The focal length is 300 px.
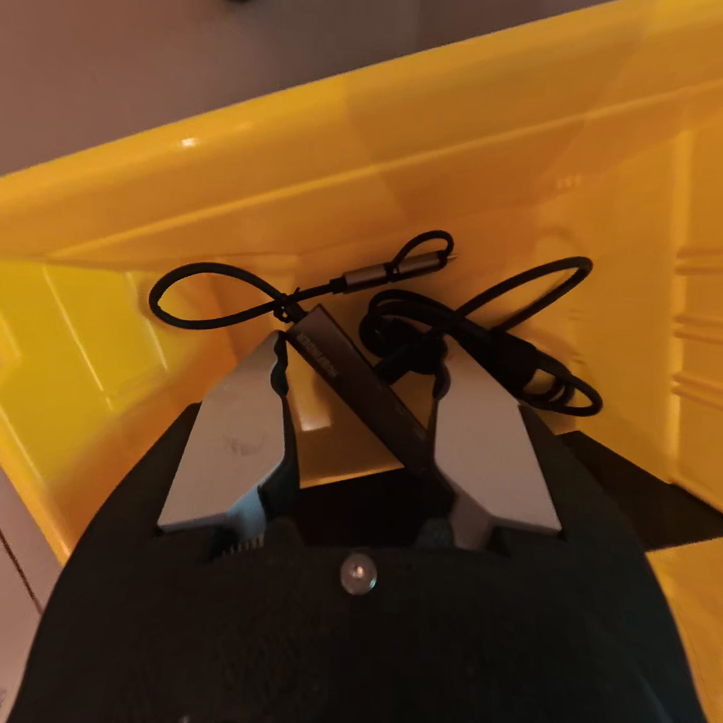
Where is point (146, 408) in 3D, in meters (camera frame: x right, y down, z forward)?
(-0.079, 0.017, 0.111)

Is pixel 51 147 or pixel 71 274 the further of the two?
pixel 51 147

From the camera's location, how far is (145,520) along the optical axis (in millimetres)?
61

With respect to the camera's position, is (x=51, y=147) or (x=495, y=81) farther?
(x=51, y=147)

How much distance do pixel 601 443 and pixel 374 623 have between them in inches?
6.75

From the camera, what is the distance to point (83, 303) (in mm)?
96

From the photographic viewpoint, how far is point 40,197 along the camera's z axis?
61mm

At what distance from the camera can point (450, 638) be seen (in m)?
0.04

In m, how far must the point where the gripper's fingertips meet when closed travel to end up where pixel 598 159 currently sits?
0.11

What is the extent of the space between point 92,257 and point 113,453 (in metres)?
0.06

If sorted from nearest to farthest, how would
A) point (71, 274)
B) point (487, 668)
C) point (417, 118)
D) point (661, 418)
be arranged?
point (487, 668), point (417, 118), point (71, 274), point (661, 418)

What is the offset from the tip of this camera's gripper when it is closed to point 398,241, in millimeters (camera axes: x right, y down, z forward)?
(19, -46, 1)

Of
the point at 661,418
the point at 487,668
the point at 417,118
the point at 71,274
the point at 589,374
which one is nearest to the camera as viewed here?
the point at 487,668

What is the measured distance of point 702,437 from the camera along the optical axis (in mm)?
113

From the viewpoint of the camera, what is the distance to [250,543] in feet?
0.22

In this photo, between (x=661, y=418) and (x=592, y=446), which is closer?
(x=661, y=418)

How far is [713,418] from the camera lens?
0.11 meters

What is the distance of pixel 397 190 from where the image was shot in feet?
0.32

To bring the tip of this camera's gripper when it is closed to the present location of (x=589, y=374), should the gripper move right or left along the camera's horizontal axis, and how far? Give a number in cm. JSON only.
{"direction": "right", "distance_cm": 12.0}

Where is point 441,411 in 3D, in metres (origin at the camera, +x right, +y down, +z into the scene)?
(0.023, 0.014, 0.088)

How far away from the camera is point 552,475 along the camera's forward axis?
0.229ft

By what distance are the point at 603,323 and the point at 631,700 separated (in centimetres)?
14.6

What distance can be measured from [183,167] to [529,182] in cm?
12.1

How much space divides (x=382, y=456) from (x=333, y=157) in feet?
0.52

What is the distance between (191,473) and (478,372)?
8.9 centimetres

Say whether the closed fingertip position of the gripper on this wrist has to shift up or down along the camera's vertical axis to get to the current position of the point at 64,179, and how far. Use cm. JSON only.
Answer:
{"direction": "up", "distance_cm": 2.1}

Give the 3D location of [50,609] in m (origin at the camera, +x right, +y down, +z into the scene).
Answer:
(-0.050, 0.040, 0.049)
